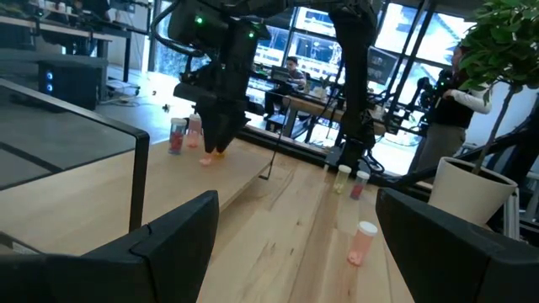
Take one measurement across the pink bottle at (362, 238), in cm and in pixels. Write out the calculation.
Actual size: about 6.5 cm
Edge pixels: (350, 262), (370, 223)
Size in pixels = sqrt((370 - 350)^2 + (262 - 223)^2) = 44 px
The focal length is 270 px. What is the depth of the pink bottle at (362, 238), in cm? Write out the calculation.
Depth = focal length * actual size / size in pixels = 270 * 6.5 / 44 = 39.9 cm
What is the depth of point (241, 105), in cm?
43.6
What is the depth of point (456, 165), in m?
0.61
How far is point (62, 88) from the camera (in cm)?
284.7
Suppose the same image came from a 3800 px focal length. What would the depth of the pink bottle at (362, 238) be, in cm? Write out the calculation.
Depth = focal length * actual size / size in pixels = 3800 * 6.5 / 44 = 561.4 cm
